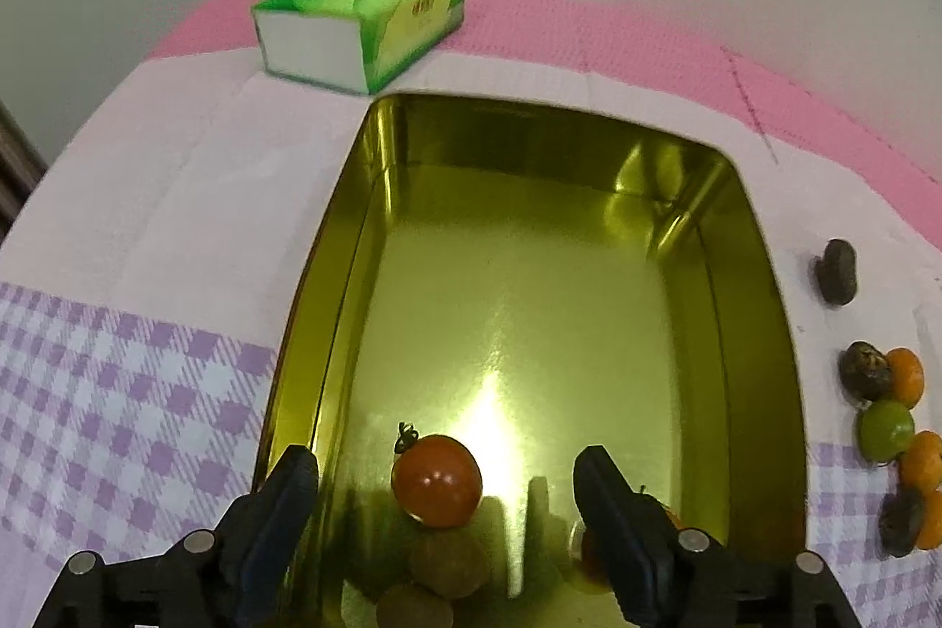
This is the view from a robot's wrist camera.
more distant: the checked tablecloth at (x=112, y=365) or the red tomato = the checked tablecloth
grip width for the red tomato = 2.9 centimeters
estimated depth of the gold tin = 14.2 centimeters
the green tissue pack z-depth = 19.5 centimeters
